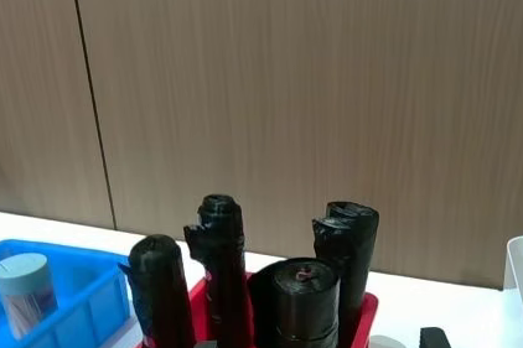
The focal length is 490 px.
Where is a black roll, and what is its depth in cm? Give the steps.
Location: (155, 273)
Edge pixels: (139, 320), (190, 311)
Apparent size = √((190 - 139)² + (320 - 311)²) = 52 px
Real size ≈ 3.7 cm
Depth = focal length · real size / apparent size = 490 · 3.7 / 52 = 34.9 cm
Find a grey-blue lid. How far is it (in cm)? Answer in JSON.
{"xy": [20, 275], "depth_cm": 46.7}
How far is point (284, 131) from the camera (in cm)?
60.7
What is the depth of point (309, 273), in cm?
31.8
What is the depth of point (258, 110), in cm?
60.7
